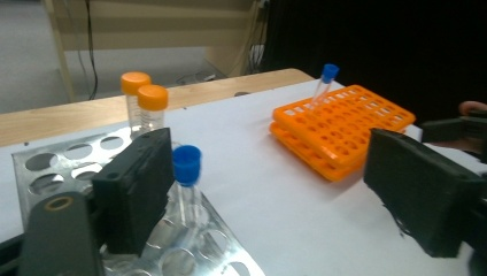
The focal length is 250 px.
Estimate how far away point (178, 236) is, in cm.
15.1
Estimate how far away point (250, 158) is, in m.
0.334
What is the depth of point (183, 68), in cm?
210.2
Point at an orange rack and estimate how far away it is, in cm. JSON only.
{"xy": [323, 133], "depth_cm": 32.2}
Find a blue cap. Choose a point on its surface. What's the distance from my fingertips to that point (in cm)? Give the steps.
Where the fingertips would meet: pixel (265, 142), depth ≈ 11.2 cm
Blue cap: pixel (186, 154), depth ≈ 13.3 cm
Ahead = object depth - fingertip depth = 13.3 - 11.2 = 2.1 cm
Right of the fingertips ≈ -4.0 cm
Down from the fingertips ≈ 0.7 cm
Total distance = √(ahead² + right² + down²) = √(2.1² + (-4.0)² + 0.7²) = 4.6 cm
